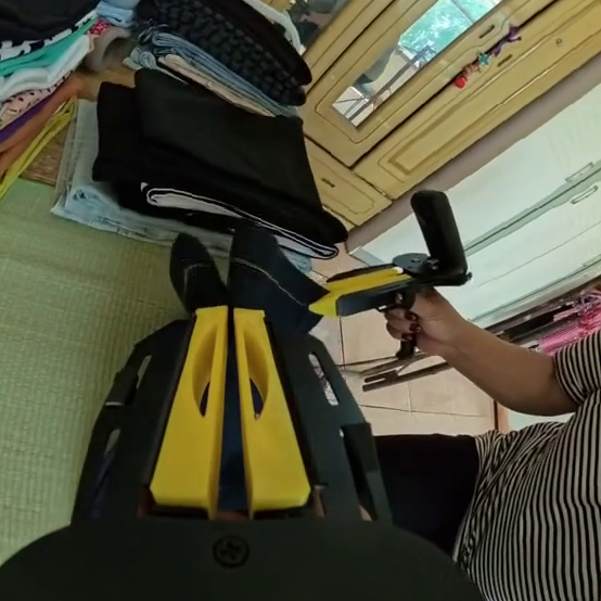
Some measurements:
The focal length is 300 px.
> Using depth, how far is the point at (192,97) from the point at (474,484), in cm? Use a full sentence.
As the crow flies, the point at (192,97) to the point at (474,484) is 74.6 centimeters.
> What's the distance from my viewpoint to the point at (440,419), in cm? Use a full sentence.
The depth of the point at (440,419) is 198.2 centimeters.
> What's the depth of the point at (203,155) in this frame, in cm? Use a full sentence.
The range from the camera to the point at (203,155) is 30.4 centimeters.
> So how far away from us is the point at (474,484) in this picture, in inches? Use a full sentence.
The z-distance from the camera to the point at (474,484) is 16.3 inches.
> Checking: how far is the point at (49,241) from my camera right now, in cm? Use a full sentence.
Measured from the camera, the point at (49,241) is 27.7 centimeters away.
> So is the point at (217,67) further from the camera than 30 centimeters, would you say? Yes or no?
Yes
